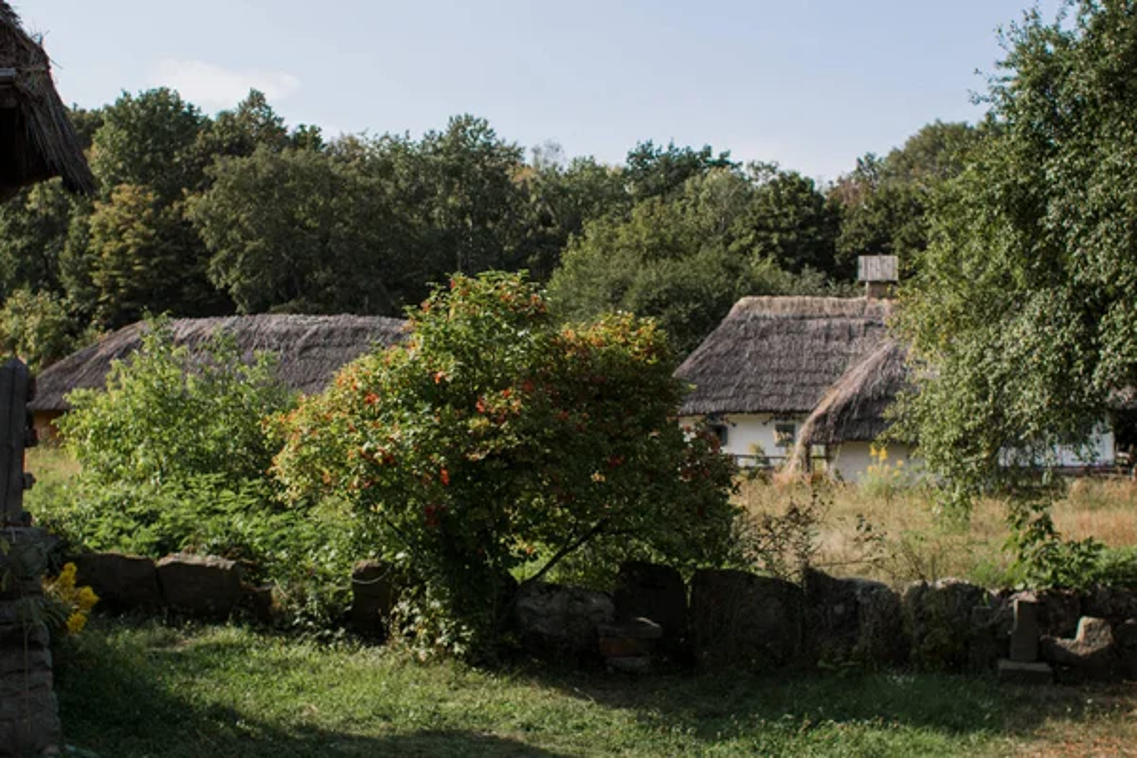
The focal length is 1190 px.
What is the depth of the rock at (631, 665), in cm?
922.7
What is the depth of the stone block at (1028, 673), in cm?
856.2
